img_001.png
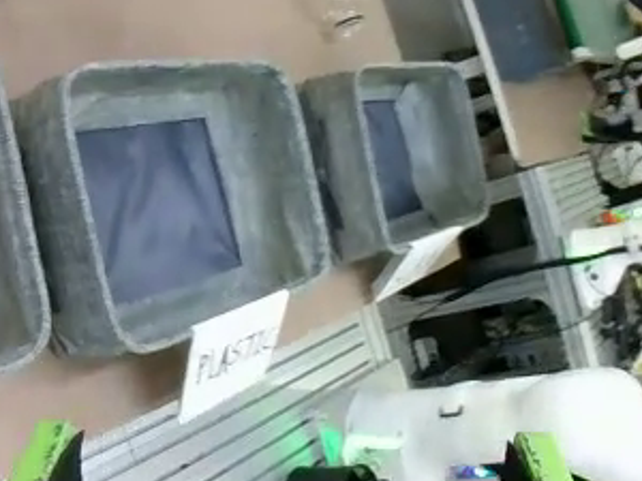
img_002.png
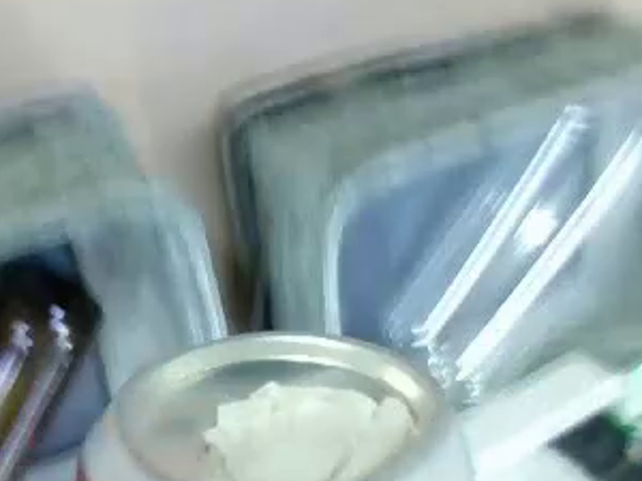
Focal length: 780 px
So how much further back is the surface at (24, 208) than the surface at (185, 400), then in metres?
0.103 meters

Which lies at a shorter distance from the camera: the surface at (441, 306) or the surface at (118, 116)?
The surface at (118, 116)

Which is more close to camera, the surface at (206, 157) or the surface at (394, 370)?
The surface at (394, 370)

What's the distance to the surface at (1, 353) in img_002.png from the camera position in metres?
0.295 meters

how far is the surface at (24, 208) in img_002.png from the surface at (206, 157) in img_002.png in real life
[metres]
0.158 meters

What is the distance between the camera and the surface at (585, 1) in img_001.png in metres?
2.158 meters

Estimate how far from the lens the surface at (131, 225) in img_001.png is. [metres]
0.762 meters

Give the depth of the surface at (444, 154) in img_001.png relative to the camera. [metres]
1.192 meters

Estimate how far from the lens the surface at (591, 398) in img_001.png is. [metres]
0.958 meters

